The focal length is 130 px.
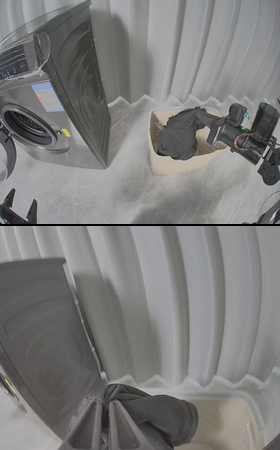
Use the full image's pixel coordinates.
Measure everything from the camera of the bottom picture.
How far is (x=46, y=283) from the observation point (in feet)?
1.177

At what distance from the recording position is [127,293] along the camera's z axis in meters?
0.621

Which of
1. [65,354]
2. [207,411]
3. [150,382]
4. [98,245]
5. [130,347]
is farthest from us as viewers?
[150,382]

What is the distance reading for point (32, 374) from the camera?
0.307 meters

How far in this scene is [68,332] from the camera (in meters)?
0.475

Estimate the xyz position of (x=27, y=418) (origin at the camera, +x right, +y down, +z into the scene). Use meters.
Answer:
(-0.745, 0.605, 0.607)

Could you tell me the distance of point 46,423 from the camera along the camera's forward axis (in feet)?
1.107

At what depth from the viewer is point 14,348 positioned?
25.4cm

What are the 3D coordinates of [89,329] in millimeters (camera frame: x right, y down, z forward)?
(-287, -48, 716)

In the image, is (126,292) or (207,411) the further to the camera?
(126,292)

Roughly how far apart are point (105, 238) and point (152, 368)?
0.793 metres

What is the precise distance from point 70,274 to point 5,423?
1181 millimetres

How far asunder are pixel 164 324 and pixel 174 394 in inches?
17.01

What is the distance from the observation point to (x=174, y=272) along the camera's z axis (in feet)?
1.719

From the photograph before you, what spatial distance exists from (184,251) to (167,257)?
0.284ft

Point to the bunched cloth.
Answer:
[157, 416]

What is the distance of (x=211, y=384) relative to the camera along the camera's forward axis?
0.762 m
